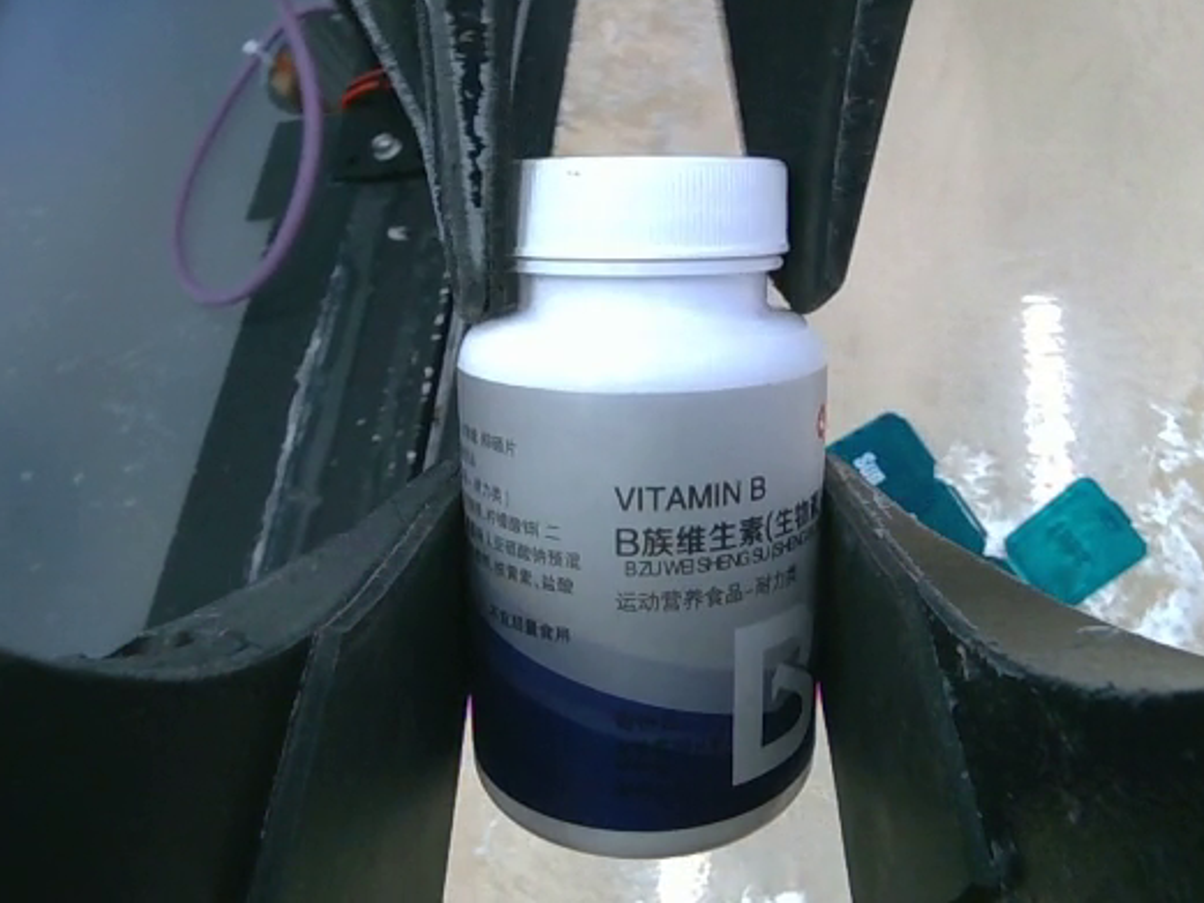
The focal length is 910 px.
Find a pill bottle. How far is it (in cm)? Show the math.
Location: (645, 407)
Edges: (641, 158), (641, 855)
Span in pixels = 855 - 158 = 697 px
Real span ≈ 8.4 cm
Depth = focal length · real span / span in pixels = 910 · 8.4 / 697 = 11.0 cm
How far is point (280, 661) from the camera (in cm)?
6.5
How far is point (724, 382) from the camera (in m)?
0.102
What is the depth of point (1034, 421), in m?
0.326
